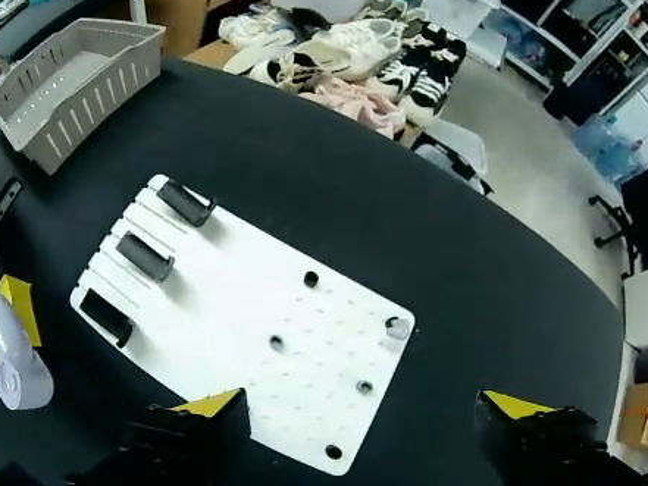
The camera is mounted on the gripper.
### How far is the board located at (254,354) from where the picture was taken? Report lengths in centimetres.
23.3

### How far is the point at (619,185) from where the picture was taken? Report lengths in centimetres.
179.3

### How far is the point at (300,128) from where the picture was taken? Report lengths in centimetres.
35.2

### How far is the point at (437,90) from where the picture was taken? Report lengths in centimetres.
71.7

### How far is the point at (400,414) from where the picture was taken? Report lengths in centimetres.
23.3

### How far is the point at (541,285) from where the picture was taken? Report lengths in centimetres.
31.6

